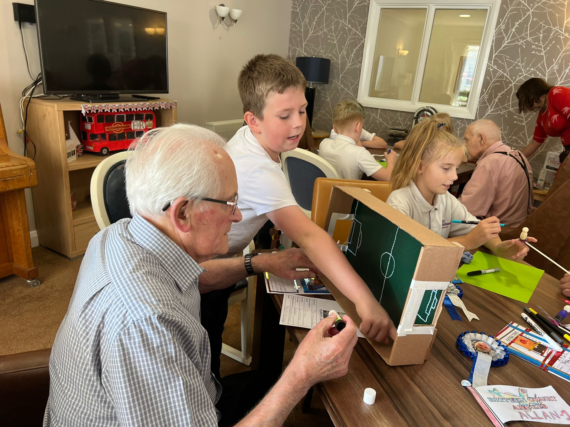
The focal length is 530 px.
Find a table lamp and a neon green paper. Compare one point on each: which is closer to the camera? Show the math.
Table lamp: at (313, 77), depth ~ 418.0 cm
Neon green paper: at (501, 279), depth ~ 151.9 cm
Comparison: 151.9 < 418.0
Closer: neon green paper
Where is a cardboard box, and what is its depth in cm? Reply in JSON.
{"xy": [396, 269], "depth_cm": 123.5}
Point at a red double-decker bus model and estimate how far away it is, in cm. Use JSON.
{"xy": [114, 129], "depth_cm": 273.8}
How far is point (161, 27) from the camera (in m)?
2.940
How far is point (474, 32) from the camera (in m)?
3.813
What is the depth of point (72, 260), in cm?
265.0
